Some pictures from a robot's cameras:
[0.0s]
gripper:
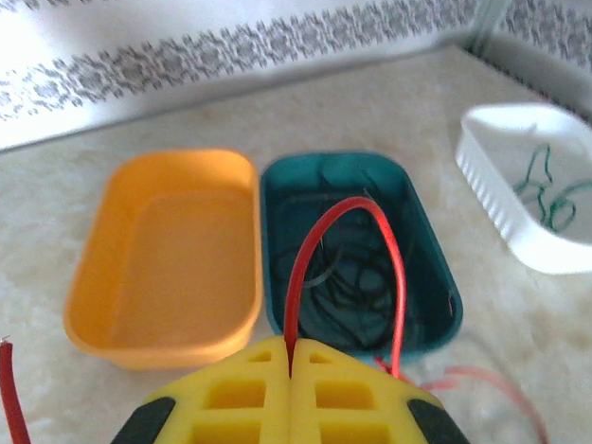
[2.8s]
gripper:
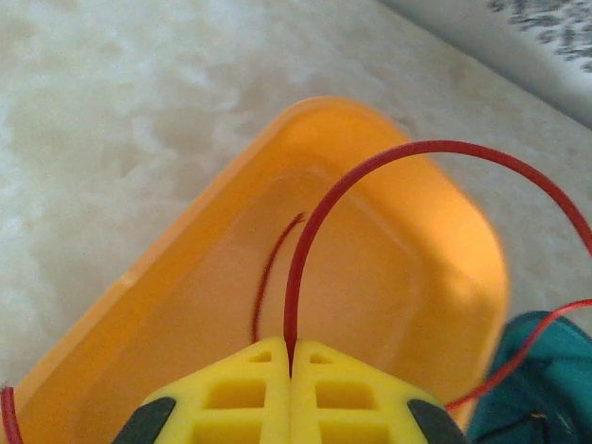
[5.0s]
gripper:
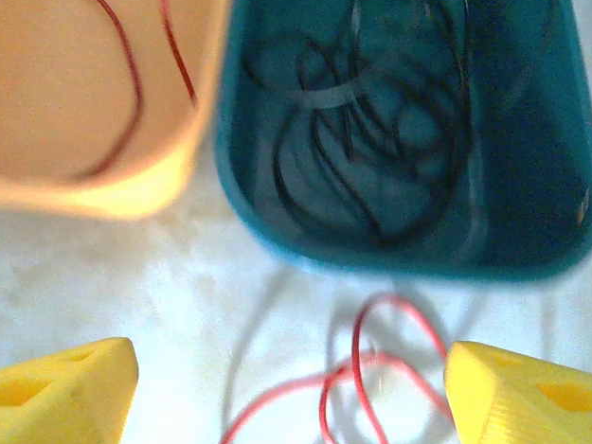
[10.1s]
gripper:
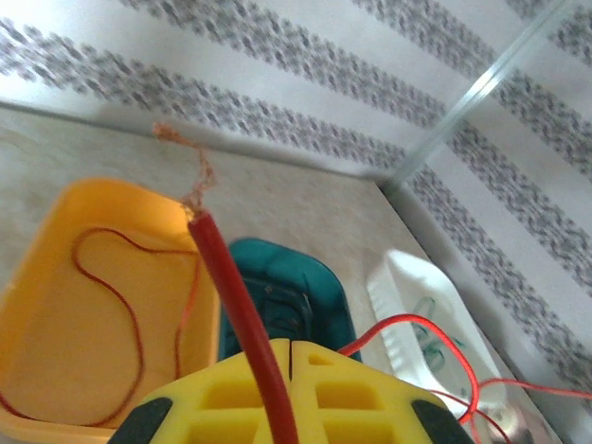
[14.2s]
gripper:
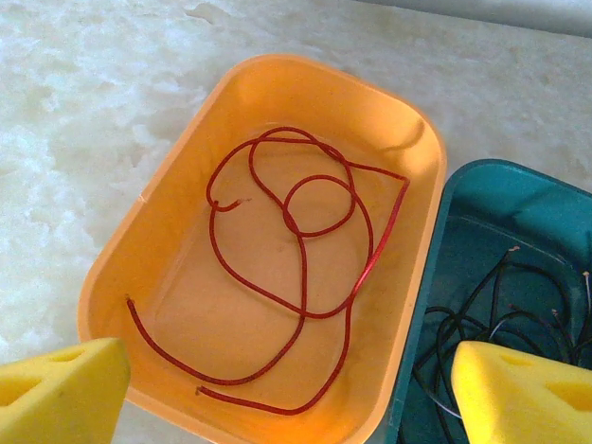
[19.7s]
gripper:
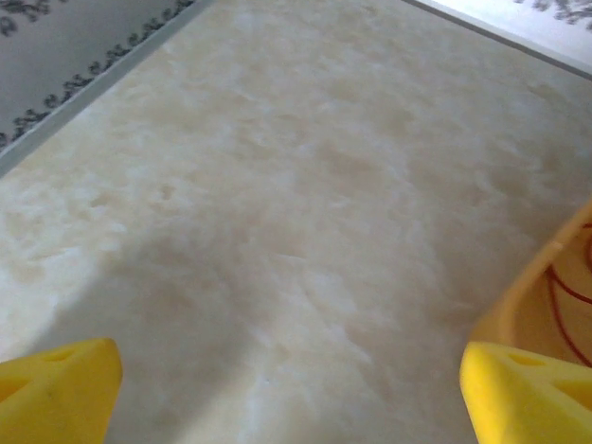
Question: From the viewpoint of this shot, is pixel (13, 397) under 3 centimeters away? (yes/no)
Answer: No

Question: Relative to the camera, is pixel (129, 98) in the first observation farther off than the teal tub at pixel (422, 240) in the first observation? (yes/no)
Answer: Yes

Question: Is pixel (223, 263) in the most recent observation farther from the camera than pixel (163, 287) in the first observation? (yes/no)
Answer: No

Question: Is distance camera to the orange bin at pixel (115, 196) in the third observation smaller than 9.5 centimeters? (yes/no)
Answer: No

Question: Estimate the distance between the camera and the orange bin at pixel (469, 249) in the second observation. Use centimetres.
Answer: 22.9 centimeters

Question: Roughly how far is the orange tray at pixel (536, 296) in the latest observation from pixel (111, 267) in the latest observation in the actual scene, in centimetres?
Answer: 30.6 centimeters

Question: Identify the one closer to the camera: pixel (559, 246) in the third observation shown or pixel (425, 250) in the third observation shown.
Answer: Pixel (559, 246) in the third observation shown

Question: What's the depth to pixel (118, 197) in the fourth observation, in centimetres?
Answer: 39.1 centimeters

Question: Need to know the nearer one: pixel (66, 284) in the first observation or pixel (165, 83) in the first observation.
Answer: Pixel (66, 284) in the first observation

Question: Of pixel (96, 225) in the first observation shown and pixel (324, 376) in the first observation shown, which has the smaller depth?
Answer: Pixel (324, 376) in the first observation shown

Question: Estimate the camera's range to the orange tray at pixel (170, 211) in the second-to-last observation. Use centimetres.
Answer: 23.6 centimeters

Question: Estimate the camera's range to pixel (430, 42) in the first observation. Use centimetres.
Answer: 76.2 centimeters

